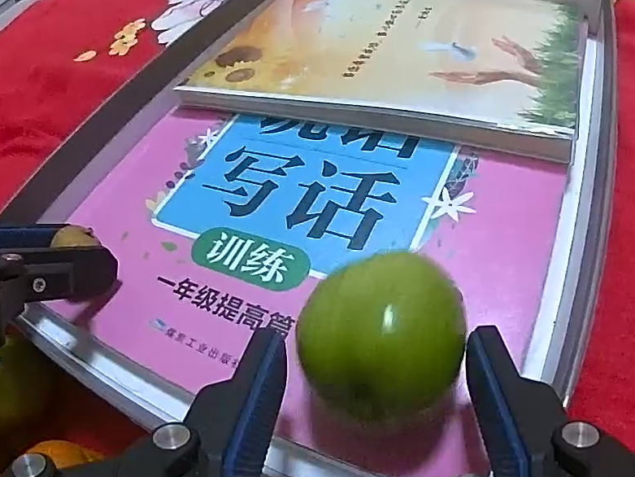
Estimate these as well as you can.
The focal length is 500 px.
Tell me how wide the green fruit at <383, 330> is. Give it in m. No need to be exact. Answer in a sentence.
Measured across, the green fruit at <383, 330> comes to 0.04 meters.
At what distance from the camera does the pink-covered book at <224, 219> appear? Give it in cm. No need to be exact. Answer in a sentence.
The distance from the camera to the pink-covered book at <224, 219> is 20 centimeters.
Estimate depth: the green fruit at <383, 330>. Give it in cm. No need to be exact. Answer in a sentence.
Seen from the camera, the green fruit at <383, 330> lies at a depth of 10 centimeters.
